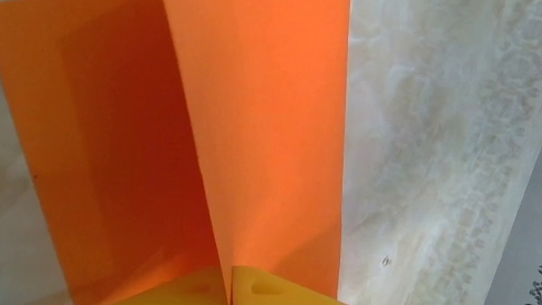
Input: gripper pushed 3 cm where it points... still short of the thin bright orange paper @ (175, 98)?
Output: No
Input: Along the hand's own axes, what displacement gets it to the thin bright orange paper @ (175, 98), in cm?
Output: left 1.2, up 3.9, forward 1.2
